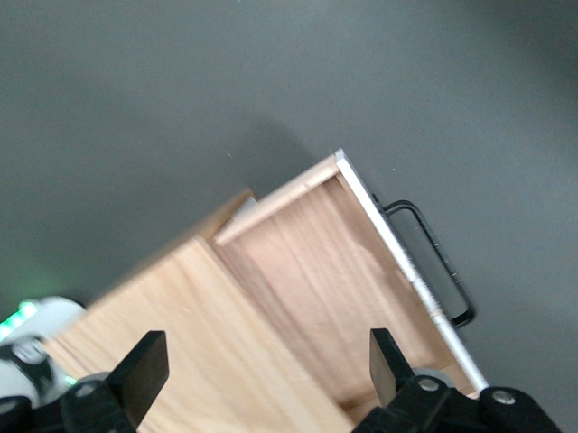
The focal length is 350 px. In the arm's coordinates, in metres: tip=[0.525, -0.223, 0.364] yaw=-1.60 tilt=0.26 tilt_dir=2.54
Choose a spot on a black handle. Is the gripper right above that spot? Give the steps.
Black handle: pixel (462, 319)
Spot straight below the gripper: (313, 211)
Gap right in the image ~ 0.168 m
Gap up in the image ~ -0.117 m
Image right, in the arm's axes = (cos(yaw), sin(yaw)) = (cos(-1.60), sin(-1.60)) = (-0.029, -1.000)
Image up, in the arm's axes = (-sin(yaw), cos(yaw)) = (1.000, -0.029)
Move = gap right * image right + gap up * image up = 0.168 * (-0.029, -1.000) + (-0.117) * (1.000, -0.029) = (-0.122, -0.165) m
Target = tip + move = (0.525, -0.223) + (-0.122, -0.165) = (0.403, -0.388) m
Length of the move = sqrt((-0.122)**2 + (-0.165)**2) = 0.205 m
Lined up (within 0.02 m)? 0.205 >= 0.02, so no
